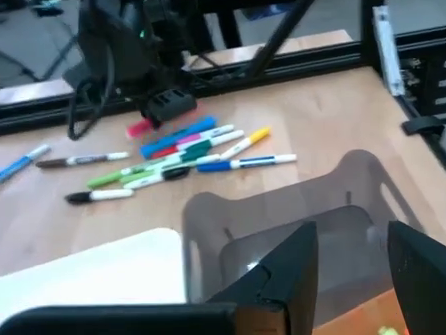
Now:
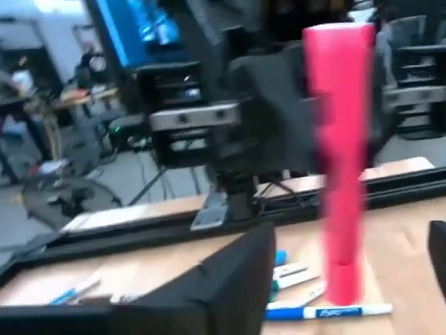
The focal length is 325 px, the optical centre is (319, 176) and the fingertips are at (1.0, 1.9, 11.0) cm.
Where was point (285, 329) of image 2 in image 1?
[217, 173]
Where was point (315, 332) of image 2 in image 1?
[239, 174]
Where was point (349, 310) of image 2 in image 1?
[265, 161]
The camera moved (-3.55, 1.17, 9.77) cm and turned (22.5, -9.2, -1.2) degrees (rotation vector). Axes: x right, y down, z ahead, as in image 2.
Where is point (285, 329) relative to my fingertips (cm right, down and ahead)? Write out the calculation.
Same point in image 1: (217, 173)
Lens distortion: small
Without the rotation = (217, 173) rotated by (-22.5, 9.2, 1.2) degrees = (266, 303)
Parallax in y = 303 - 329 = -26 px
Pixels from centre = 303 - 176 = 127 px
Depth = (focal length × move down - pixels from centre × move ahead) / parallax = (325 × 1.17 - 127 × 9.77) / (-26) = (380.25 - 1240.79) / (-26) = -860.54 / (-26) = 33.1 cm
Right of the camera = (x - centre x) × depth / focal length = (285 - 319) × 33.1 / 325 = -3.5 cm
Down from the camera = (y - centre y) × depth / focal length = (329 - 176) × 33.1 / 325 = 15.6 cm
From the fingertips = (right, down, depth) - fingertips = (-3.5, 15.6, 33.1) - (1.0, 1.9, 11.0) = (-4.5, 13.7, 22.1) cm
Between the fingers? no
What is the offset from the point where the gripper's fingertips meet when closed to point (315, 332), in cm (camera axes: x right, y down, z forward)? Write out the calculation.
Same point in image 1: (239, 174)
Lens distortion: small
Without the rotation = (239, 174) rotated by (-22.5, 9.2, 1.2) degrees = (288, 305)
Parallax in x = 288 - 315 = -27 px
Pixels from centre = 288 - 319 = -31 px
Depth = (focal length × move right - pixels from centre × move ahead) / parallax = (325 × (-3.55) - (-31) × 9.77) / (-27) = (-1153.75 - (-302.87)) / (-27) = -850.88 / (-27) = 31.5 cm
Right of the camera = (x - centre x) × depth / focal length = (315 - 319) × 31.5 / 325 = -0.4 cm
Down from the camera = (y - centre y) × depth / focal length = (332 - 176) × 31.5 / 325 = 15.1 cm
From the fingertips = (right, down, depth) - fingertips = (-0.4, 15.1, 31.5) - (1.0, 1.9, 11.0) = (-1.4, 13.2, 20.5) cm
Between the fingers? no
